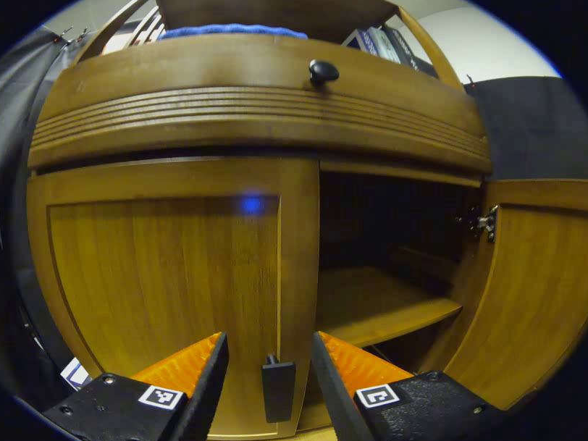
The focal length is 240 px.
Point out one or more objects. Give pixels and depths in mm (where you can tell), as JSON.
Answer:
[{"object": "round knob", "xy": [323, 72], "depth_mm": 149}, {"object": "dark handle", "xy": [278, 387]}, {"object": "blue towel", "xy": [234, 30]}, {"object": "wooden shoe cabinet", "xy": [256, 109], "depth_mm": 148}, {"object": "shelf", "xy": [380, 302], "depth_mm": 321}]

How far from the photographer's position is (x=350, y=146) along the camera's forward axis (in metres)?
0.169

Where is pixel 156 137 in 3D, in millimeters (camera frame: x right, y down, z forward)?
(-94, -67, 132)

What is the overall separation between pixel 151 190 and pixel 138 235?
0.135ft

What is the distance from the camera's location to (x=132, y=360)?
15.4cm

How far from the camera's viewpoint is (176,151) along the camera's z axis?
0.142 metres

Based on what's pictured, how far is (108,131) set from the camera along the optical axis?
0.121 metres

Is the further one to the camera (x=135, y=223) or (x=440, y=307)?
(x=440, y=307)

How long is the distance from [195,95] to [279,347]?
0.256 m

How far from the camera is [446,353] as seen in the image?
271mm

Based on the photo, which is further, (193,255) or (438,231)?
(438,231)

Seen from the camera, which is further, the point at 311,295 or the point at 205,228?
the point at 311,295

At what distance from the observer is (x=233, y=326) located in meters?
0.177

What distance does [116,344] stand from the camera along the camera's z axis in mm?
149

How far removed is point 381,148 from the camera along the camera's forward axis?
17.4 centimetres

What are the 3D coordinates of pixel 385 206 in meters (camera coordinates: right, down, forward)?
(0.201, -0.035, 0.479)

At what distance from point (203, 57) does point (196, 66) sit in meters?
0.013

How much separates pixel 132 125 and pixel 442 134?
0.926ft
